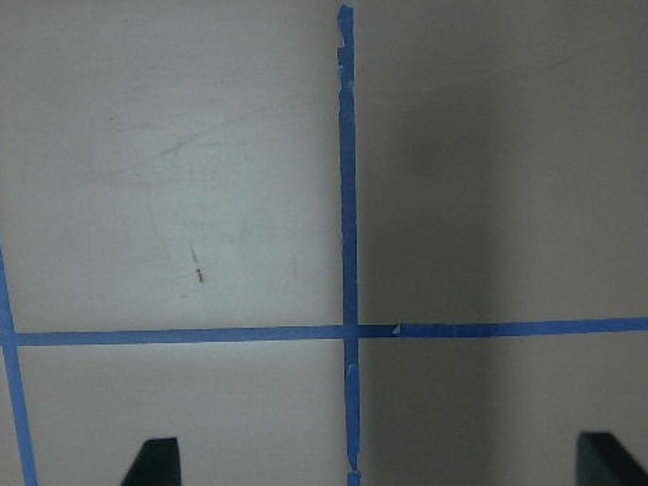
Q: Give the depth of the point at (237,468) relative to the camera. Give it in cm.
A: 49.4
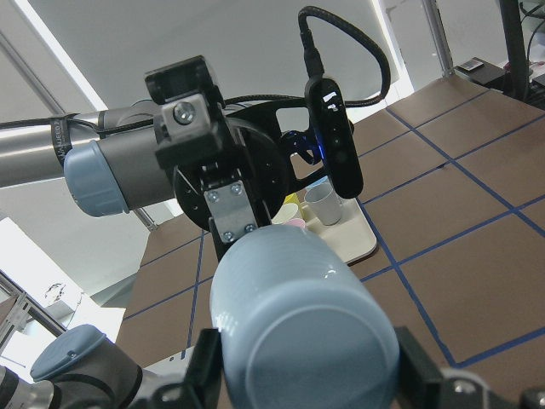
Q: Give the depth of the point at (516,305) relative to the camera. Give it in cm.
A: 59.4
